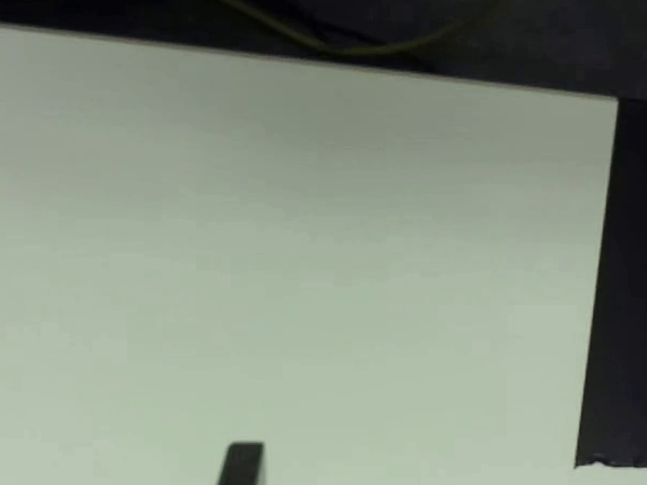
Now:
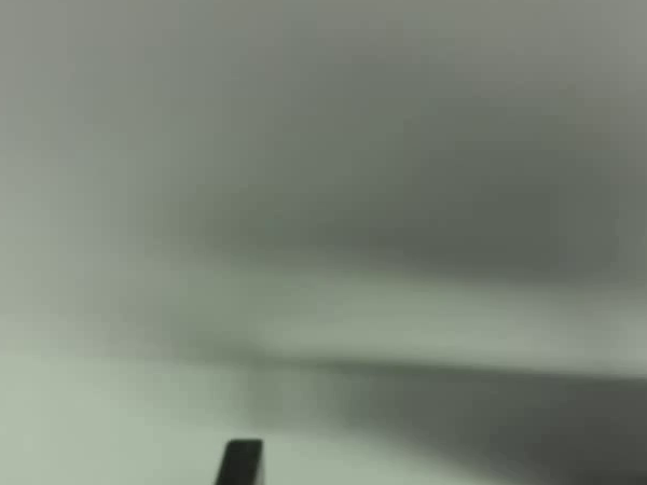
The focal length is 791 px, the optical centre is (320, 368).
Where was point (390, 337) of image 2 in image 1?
out of view
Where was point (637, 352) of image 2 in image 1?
out of view
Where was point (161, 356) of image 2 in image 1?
out of view
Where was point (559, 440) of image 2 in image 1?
out of view
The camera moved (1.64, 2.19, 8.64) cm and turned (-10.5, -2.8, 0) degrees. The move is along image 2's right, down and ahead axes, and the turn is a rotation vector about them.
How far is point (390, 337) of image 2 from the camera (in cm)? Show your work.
Match in image 1: out of view, so can't triangulate
Depth by eye ≈ 17.8 cm
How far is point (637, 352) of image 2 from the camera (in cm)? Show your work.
Match in image 1: out of view, so can't triangulate
Depth by eye ≈ 18.2 cm
